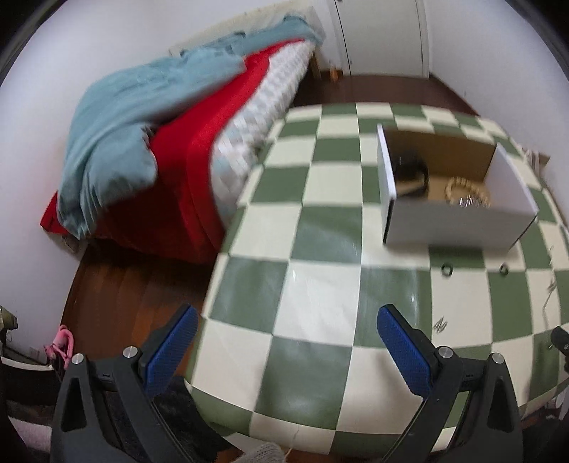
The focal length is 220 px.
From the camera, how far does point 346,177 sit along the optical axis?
28.1 cm

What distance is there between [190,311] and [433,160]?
309mm

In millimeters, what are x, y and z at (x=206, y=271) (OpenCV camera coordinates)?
(-314, 120, 817)

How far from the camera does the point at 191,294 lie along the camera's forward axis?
0.781 meters

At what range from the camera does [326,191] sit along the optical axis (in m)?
0.276

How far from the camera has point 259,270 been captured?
237 millimetres

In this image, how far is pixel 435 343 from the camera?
148mm

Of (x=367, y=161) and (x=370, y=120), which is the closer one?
(x=367, y=161)

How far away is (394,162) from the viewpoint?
248mm

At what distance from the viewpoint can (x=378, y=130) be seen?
0.212 metres

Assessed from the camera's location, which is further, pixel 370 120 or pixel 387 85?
pixel 387 85

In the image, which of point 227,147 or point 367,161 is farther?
point 227,147

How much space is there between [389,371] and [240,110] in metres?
0.567

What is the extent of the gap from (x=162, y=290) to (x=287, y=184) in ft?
2.661

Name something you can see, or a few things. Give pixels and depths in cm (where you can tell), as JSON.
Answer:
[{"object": "beaded bracelet", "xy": [462, 188]}, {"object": "white cardboard box", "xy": [458, 224], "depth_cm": 15.8}, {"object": "bed", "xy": [152, 142], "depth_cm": 42.7}]

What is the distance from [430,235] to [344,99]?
1625 mm

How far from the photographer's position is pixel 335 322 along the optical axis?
18.8 cm

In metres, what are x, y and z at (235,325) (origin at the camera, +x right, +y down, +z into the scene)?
(-0.052, 0.086, 0.209)
